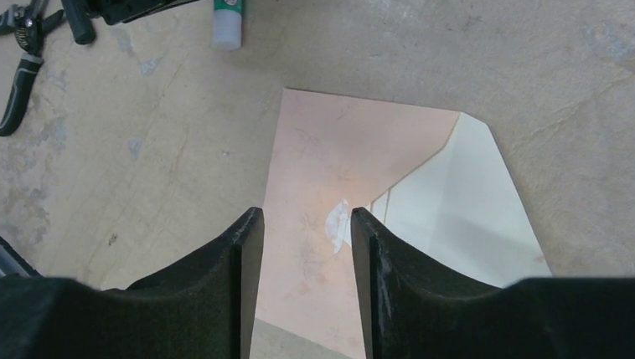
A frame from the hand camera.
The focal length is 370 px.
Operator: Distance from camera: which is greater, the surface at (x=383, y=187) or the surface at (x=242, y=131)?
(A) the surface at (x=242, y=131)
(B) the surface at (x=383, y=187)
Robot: A
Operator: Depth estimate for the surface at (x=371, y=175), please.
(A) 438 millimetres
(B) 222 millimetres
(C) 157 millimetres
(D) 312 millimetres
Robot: B
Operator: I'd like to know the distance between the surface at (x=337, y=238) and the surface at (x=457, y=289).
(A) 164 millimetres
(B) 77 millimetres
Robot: A
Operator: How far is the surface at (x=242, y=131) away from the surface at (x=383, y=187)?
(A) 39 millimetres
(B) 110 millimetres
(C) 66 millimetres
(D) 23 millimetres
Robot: B
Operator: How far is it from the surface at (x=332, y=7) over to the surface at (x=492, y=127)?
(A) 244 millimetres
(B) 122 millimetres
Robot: B
